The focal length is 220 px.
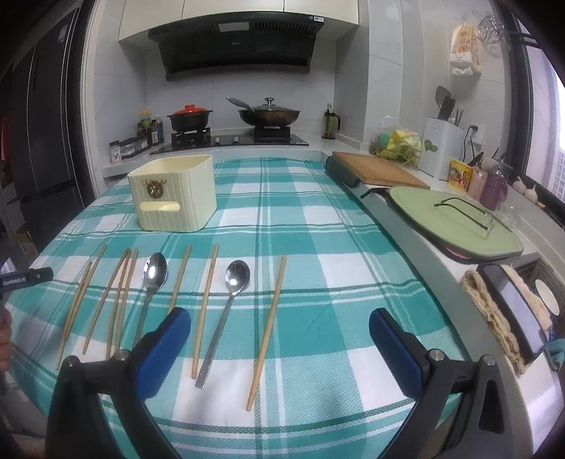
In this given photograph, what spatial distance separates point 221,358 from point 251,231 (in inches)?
9.71

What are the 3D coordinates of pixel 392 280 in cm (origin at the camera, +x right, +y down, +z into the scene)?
(17.2, 5.4, 29.4)

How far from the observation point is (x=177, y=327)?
0.327ft

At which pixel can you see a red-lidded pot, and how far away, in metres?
(189, 118), 0.875 metres

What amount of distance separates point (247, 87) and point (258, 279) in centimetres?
128.8

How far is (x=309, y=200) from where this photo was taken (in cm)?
51.9

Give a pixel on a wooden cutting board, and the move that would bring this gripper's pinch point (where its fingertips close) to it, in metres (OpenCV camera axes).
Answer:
(378, 170), offset (0.276, -0.243, 0.403)

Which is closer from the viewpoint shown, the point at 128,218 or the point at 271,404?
the point at 271,404

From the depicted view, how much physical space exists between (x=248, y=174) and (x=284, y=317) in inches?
21.48

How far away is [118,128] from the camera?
31.04 inches

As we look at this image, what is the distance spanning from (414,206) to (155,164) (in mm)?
557

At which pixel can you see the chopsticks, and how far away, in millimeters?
[102, 300], 235 millimeters

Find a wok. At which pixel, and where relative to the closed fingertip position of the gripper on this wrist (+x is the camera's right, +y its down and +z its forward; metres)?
[270, 115], offset (-0.038, -0.629, 0.742)

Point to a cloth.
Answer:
(491, 311)

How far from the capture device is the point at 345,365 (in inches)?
7.52

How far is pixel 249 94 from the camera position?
1103 mm

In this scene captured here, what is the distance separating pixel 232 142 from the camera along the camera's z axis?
0.882 meters

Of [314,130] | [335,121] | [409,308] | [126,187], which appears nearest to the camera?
[409,308]

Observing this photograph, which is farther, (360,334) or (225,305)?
(225,305)

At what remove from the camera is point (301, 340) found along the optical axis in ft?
0.723

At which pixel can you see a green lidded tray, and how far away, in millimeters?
[456, 219], 323 millimeters

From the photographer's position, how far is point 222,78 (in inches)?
40.06

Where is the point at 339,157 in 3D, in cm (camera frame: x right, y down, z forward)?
(19.4, -27.6, 63.1)
